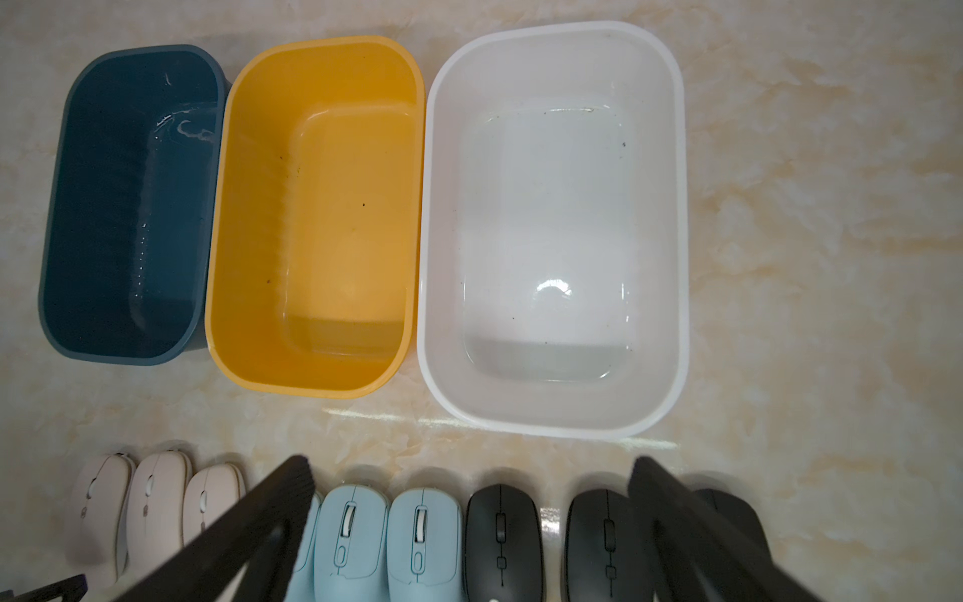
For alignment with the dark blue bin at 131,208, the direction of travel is left.
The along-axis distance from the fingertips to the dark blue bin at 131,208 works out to 27 cm.
